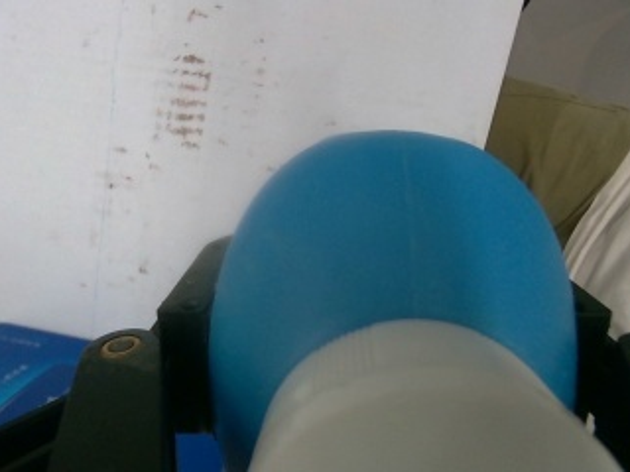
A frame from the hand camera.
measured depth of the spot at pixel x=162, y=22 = 0.33 metres
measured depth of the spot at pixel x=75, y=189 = 0.36 metres
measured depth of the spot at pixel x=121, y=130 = 0.35 metres
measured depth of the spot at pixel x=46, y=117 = 0.35 metres
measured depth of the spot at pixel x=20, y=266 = 0.38 metres
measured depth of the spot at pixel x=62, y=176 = 0.36 metres
